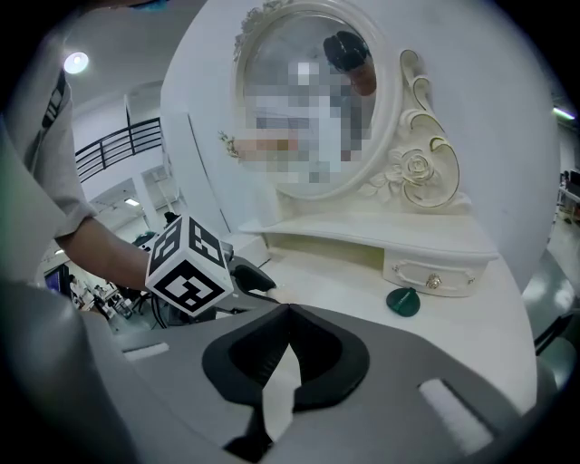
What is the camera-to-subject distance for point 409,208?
235 millimetres

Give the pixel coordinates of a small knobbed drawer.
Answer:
(430, 277)

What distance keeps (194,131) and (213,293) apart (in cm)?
141.6

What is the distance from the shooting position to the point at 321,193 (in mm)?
363

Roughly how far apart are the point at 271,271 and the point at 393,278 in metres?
0.29

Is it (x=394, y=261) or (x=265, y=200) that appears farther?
(x=265, y=200)

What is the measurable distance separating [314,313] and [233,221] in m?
1.09

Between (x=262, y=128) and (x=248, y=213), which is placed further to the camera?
(x=248, y=213)

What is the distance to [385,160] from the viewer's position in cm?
22.8

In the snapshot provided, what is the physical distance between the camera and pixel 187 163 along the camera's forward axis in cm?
90.9

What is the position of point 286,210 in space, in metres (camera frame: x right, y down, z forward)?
(-0.011, -0.088, 0.484)

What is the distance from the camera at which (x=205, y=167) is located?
0.99 meters

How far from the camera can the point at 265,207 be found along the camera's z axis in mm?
436

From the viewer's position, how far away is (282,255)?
1.443 feet

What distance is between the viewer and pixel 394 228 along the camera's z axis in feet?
0.70

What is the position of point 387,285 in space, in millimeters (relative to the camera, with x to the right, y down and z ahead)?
(181, 92, 215)

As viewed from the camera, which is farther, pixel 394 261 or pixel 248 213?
pixel 248 213

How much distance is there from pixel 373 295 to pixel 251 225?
19.18 inches
